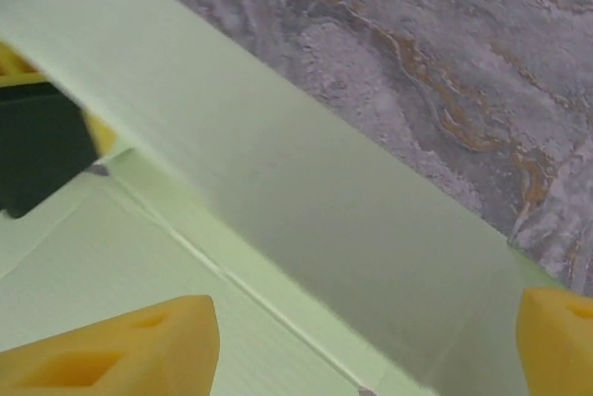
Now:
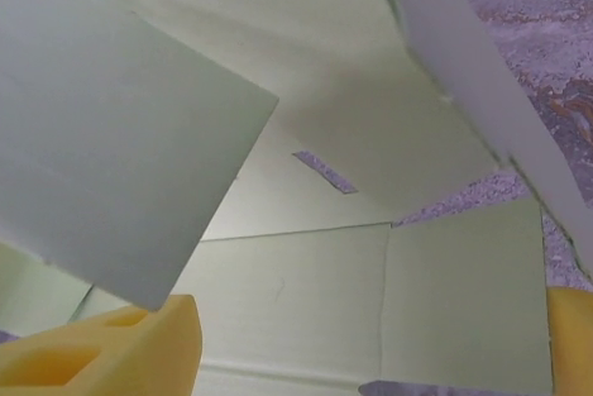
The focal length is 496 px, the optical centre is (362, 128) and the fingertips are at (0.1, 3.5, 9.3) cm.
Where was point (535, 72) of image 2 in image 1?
[517, 126]
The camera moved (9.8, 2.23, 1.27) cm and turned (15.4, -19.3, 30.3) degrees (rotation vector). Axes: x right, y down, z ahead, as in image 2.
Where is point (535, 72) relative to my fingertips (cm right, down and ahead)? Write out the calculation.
Match in image 1: (517, 126)
Lens distortion: small
Without the rotation = (517, 126) rotated by (-15.4, 19.3, -30.3) degrees = (737, 124)
Disparity in x = 737 − 535 = 202 px
Pixels from centre = 737 − 362 = 375 px
Depth = (focal length × move right − pixels from centre × move ahead) ÷ disparity = (496 × 9.8 − 375 × 1.27) ÷ 202 = (4860.8 − 476.25) ÷ 202 = 4384.55 ÷ 202 = 21.7 cm
Right of the camera = (x − centre x) × depth ÷ focal length = (535 − 362) × 21.7 ÷ 496 = 7.6 cm
Down from the camera = (y − centre y) × depth ÷ focal length = (72 − 128) × 21.7 ÷ 496 = -2.5 cm
From the fingertips = (right, down, depth) − fingertips = (7.6, -2.5, 21.7) − (0.1, 3.5, 9.3) = (7.5, -6.0, 12.4) cm
Would the fingertips close on that exact spot? no
